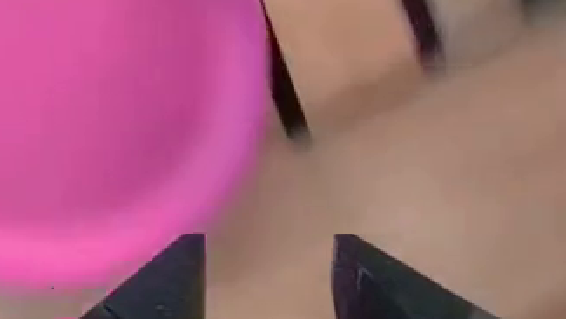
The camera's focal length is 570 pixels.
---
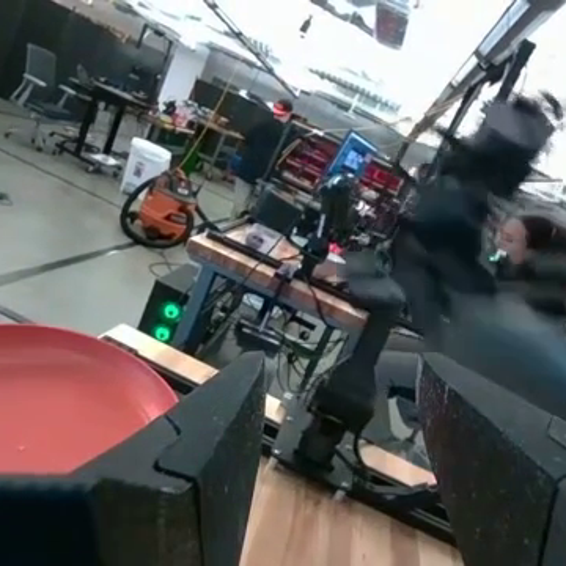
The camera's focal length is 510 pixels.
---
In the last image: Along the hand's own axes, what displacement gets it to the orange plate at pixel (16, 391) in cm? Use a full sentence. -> To bring the fingertips to the orange plate at pixel (16, 391), the gripper must move 22.5 centimeters to the left, 14.8 centimeters down and 23.2 centimeters forward.
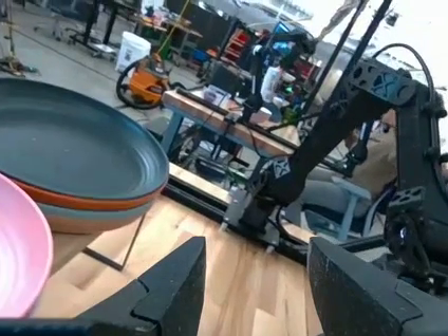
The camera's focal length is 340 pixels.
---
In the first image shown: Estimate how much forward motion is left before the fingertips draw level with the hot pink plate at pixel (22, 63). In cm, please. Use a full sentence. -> In the gripper's forward direction, the gap from the tips to the hot pink plate at pixel (22, 63) measures 16.4 centimeters.
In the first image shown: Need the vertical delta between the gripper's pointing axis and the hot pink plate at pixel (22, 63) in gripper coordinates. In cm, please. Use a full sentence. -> Measured in the wrist cam image, the hot pink plate at pixel (22, 63)'s vertical distance from the end effector's aim line is 0.9 centimeters up.
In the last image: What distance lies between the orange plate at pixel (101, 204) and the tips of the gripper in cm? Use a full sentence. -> The orange plate at pixel (101, 204) sits 19.7 centimeters from the gripper's fingertips.
